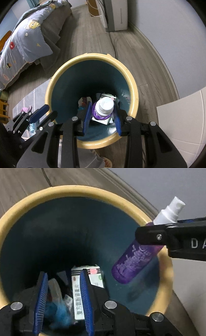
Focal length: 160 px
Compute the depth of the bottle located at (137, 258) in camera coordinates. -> 18.1 cm
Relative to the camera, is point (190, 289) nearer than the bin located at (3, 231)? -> No
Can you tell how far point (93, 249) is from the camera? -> 38.5 cm
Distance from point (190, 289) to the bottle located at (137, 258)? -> 38.8 cm
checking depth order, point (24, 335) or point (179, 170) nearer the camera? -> Point (24, 335)
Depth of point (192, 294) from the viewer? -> 44.9 cm
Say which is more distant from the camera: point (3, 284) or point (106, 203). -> Point (106, 203)
